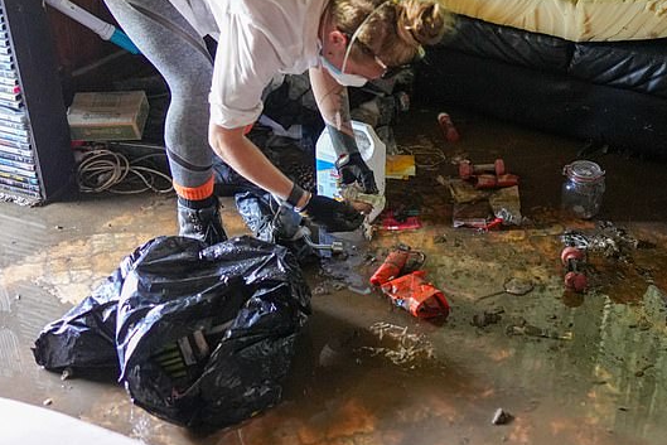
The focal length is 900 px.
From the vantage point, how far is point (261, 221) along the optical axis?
2535mm

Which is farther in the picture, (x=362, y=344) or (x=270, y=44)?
(x=362, y=344)

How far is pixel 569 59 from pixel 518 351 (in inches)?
43.3

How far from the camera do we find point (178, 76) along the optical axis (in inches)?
87.7

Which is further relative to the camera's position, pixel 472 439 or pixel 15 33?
pixel 15 33

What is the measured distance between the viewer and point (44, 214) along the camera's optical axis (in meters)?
2.72

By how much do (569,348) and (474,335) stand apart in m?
0.23

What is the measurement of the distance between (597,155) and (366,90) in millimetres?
810

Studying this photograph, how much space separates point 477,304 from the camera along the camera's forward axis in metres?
2.34

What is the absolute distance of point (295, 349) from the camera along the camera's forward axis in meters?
2.19

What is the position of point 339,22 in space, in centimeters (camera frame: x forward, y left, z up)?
(171, -1, 39)

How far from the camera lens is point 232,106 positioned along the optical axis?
1.79 metres

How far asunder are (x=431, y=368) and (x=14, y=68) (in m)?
1.42

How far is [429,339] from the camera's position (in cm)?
223

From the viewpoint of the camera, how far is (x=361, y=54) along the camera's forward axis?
5.64 feet

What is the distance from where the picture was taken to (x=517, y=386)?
82.2 inches

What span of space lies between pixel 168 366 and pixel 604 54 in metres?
1.64

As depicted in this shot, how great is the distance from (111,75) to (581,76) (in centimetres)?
163

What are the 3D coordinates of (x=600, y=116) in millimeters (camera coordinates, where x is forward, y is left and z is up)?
(2879, -873, 345)

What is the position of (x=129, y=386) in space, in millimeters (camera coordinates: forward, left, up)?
(1993, 442, -354)

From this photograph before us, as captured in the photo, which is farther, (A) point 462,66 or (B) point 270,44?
(A) point 462,66

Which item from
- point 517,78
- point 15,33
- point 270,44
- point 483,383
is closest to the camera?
point 270,44

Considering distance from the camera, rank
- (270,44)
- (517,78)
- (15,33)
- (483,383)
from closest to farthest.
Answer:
(270,44)
(483,383)
(15,33)
(517,78)
